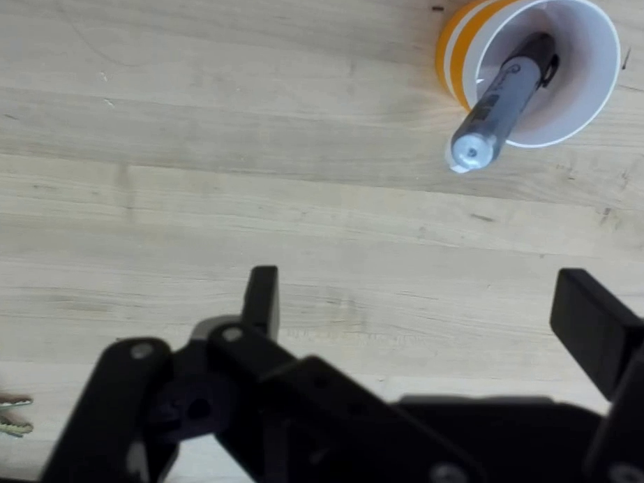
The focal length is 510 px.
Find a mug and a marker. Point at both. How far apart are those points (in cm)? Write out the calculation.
Mug: pixel (581, 109), depth ≈ 26.9 cm
Marker: pixel (495, 109), depth ≈ 22.4 cm
Offset across the image ≈ 6.1 cm
Depth offset = 26.9 - 22.4 = 4.5 cm
Total distance = √(offset across the image² + depth offset²) = √(6.1² + 4.5²) = 7.6 cm
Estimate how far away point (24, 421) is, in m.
0.42
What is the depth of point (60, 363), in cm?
40.2
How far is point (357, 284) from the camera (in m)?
0.39
